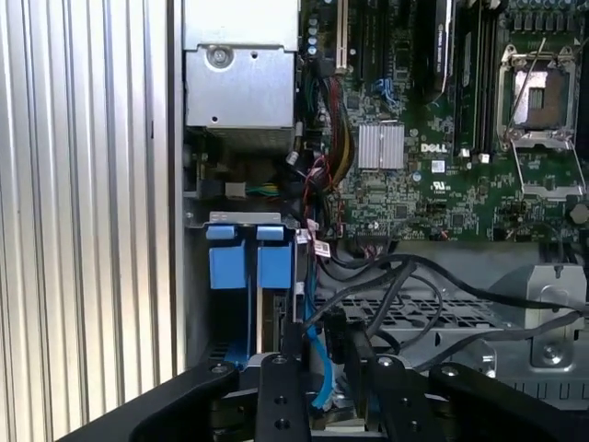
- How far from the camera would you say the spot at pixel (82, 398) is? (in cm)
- Its depth is about 37.9 cm.
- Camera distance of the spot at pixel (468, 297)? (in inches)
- About 14.8 in.
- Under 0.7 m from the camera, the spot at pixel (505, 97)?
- yes
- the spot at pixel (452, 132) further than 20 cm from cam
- yes
